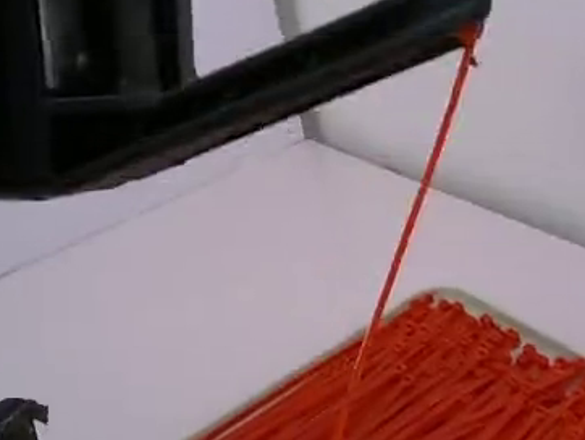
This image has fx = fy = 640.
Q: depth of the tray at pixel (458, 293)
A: 54.1 centimeters
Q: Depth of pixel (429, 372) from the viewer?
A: 45.4 centimeters
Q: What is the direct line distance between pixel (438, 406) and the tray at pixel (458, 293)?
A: 14.0 centimeters
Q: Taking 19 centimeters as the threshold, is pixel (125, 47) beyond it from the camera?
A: no
